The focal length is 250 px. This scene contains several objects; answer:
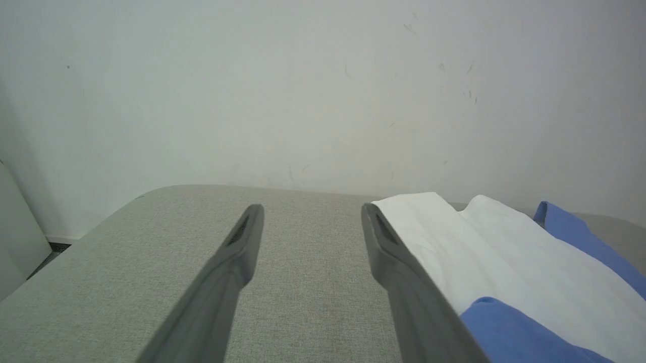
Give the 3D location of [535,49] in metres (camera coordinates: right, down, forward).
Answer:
(0.465, -0.274, 0.513)

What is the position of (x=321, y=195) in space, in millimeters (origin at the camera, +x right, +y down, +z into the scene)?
(2, 39, 482)

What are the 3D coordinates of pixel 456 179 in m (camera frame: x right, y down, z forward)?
(0.364, 0.011, 0.661)

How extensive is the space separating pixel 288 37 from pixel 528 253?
0.569 m

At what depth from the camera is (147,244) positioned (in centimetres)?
34.2

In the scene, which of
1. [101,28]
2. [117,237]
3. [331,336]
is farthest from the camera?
[101,28]

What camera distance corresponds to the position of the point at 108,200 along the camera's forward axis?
0.753 m

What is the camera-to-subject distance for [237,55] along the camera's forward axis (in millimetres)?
548

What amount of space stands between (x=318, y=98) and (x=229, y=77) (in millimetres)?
212

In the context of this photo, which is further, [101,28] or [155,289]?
[101,28]

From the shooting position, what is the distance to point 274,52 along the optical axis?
542mm

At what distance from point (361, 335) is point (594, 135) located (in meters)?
0.783

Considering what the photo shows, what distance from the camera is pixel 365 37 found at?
0.521 m

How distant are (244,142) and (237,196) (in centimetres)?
21.7

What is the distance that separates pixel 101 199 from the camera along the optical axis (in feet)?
2.468

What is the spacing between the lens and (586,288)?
260 mm

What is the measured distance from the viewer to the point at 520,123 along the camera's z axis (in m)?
0.586

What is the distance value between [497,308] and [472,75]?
0.505 meters

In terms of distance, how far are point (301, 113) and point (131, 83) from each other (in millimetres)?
415

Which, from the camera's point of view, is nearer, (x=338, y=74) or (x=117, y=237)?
(x=117, y=237)

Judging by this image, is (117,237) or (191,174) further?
(191,174)

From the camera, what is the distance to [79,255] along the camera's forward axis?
12.48 inches

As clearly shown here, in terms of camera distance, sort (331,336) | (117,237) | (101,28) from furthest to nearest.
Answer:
(101,28), (117,237), (331,336)
